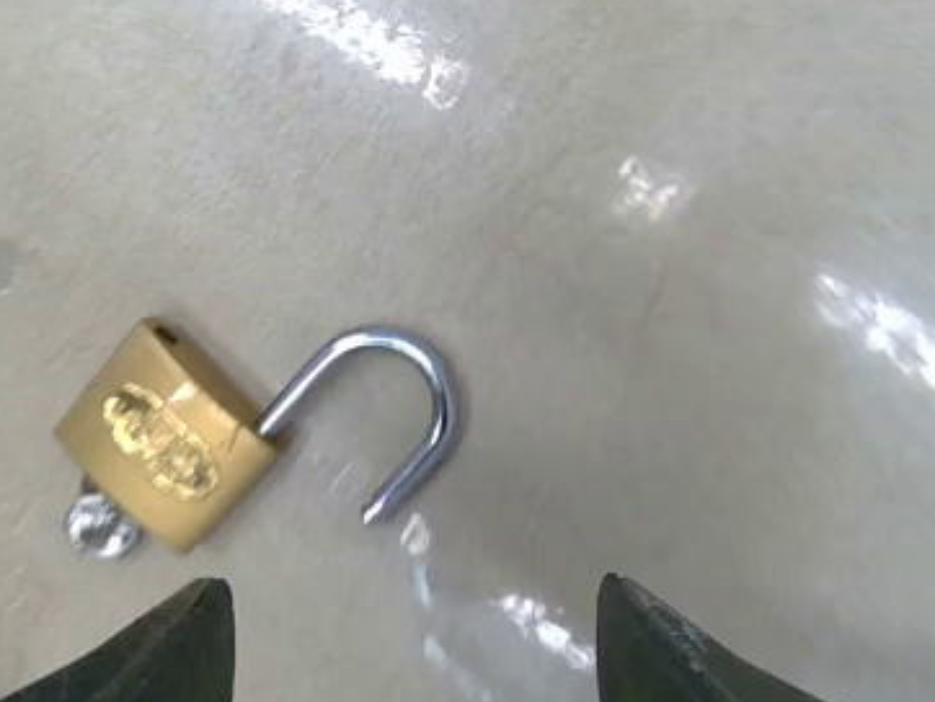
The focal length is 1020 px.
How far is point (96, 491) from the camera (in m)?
0.214
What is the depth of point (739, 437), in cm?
17.8
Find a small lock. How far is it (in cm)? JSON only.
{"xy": [174, 463], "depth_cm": 19.5}
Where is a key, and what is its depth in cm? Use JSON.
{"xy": [99, 530], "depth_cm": 21.6}
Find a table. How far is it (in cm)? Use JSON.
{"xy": [814, 99], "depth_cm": 16.4}
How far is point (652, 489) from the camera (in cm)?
18.4
